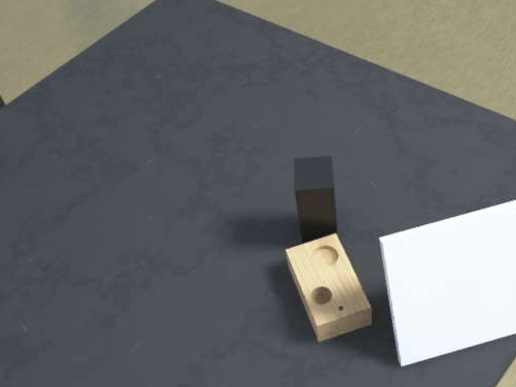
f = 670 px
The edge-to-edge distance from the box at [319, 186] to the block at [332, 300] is 0.6 cm.
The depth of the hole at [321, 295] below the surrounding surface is 1.8 cm.
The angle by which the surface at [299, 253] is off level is 0 degrees.
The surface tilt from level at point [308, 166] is 0 degrees.
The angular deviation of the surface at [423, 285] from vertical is 23 degrees.
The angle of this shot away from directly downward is 43 degrees.
